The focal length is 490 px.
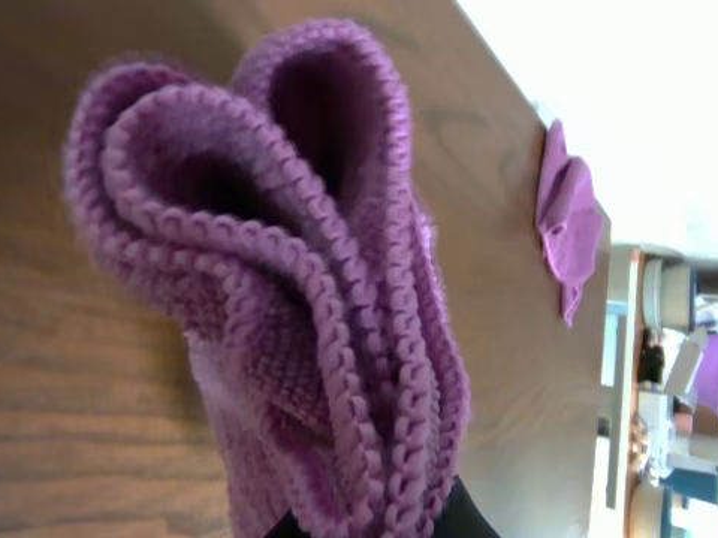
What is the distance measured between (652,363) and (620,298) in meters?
0.189

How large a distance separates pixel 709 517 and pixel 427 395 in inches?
70.27

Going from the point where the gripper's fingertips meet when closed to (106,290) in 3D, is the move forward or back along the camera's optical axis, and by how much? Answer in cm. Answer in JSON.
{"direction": "forward", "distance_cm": 7.6}

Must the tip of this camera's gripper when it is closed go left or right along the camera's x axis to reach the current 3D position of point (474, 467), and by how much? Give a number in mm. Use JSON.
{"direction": "right", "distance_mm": 99}

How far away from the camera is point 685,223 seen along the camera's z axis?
0.968 meters

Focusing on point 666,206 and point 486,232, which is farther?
point 666,206

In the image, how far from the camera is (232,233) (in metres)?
0.073

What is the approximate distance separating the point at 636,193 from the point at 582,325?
0.294 m

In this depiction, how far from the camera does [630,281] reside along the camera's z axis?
1201 millimetres

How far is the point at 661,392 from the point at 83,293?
1.342 m

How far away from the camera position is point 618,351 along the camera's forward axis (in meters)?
1.160

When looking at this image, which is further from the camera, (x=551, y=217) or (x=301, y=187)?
(x=551, y=217)

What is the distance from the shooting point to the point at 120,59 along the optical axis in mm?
173

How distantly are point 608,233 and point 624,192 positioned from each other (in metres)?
0.085

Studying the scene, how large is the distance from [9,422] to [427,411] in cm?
14.4

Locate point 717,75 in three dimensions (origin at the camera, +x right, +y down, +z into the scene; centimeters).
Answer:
(37.1, -20.1, 48.3)

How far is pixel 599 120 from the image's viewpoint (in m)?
0.602

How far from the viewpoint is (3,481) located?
0.149 metres

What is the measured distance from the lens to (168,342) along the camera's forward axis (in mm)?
191

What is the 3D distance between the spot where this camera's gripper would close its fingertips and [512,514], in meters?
0.492

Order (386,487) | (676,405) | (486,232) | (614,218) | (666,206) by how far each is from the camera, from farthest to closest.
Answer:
(676,405) > (614,218) > (666,206) > (486,232) > (386,487)

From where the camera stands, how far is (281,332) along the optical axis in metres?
0.079

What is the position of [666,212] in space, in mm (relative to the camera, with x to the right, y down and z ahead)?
(603, -110, 923)

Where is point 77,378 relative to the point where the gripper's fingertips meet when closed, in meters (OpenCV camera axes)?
(-0.097, 0.003, 0.070)

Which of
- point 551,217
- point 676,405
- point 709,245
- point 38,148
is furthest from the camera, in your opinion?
point 676,405

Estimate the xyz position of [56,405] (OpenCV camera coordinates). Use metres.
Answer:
(-0.098, 0.044, 0.160)
